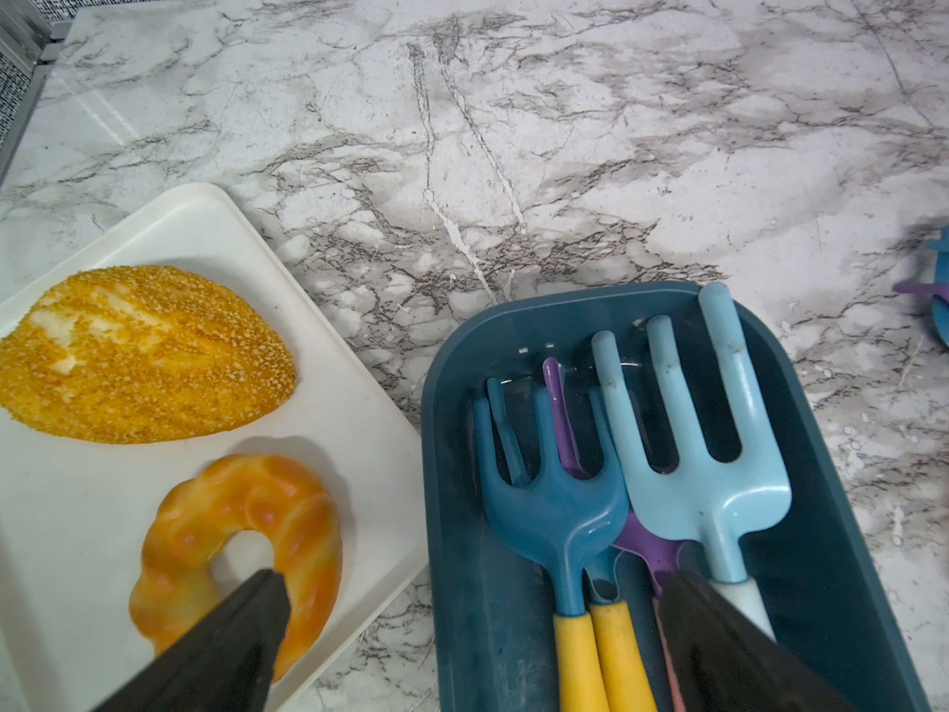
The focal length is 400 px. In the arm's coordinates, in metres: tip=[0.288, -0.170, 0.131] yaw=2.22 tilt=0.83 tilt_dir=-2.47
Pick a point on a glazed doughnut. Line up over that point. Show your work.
Glazed doughnut: at (257, 493)
Where the gripper would land: (470, 554)
Error right in the image ≈ -0.108 m
Error up in the image ≈ 0.027 m
Image right, in the arm's axes = (cos(yaw), sin(yaw)) = (cos(2.22), sin(2.22)) = (-0.605, 0.797)
Image up, in the arm's axes = (-sin(yaw), cos(yaw)) = (-0.797, -0.605)
Move = error right × image right + error up × image up = -0.108 × (-0.605, 0.797) + 0.027 × (-0.797, -0.605) = (0.044, -0.102) m
Target = tip + move = (0.288, -0.170) + (0.044, -0.102) = (0.332, -0.272) m
Length of the move = √(0.044² + (-0.102)²) = 0.111 m
Lined up before moving (within 0.02 m)? 0.111 ≥ 0.02, so no
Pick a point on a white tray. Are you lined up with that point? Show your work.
White tray: at (56, 500)
Where the gripper would land: (470, 554)
Error right in the image ≈ -0.242 m
Error up in the image ≈ 0.025 m
Image right, in the arm's axes = (cos(yaw), sin(yaw)) = (cos(2.22), sin(2.22)) = (-0.605, 0.797)
Image up, in the arm's axes = (-sin(yaw), cos(yaw)) = (-0.797, -0.605)
Move = error right × image right + error up × image up = -0.242 × (-0.605, 0.797) + 0.025 × (-0.797, -0.605) = (0.126, -0.208) m
Target = tip + move = (0.288, -0.170) + (0.126, -0.208) = (0.414, -0.378) m
Length of the move = √(0.126² + (-0.208)²) = 0.243 m
Lined up (within 0.02 m)? 0.243 ≥ 0.02, so no
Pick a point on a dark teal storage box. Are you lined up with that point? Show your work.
Dark teal storage box: at (806, 559)
Where the gripper would land: (470, 554)
Error right in the image ≈ 0.139 m
Error up in the image ≈ 0.000 m
Image right, in the arm's axes = (cos(yaw), sin(yaw)) = (cos(2.22), sin(2.22)) = (-0.605, 0.797)
Image up, in the arm's axes = (-sin(yaw), cos(yaw)) = (-0.797, -0.605)
Move = error right × image right + error up × image up = 0.139 × (-0.605, 0.797) + 0.000 × (-0.797, -0.605) = (-0.084, 0.111) m
Target = tip + move = (0.288, -0.170) + (-0.084, 0.111) = (0.204, -0.059) m
Length of the move = √((-0.084)² + 0.111²) = 0.139 m
Lined up (within 0.02 m)? 0.139 ≥ 0.02, so no
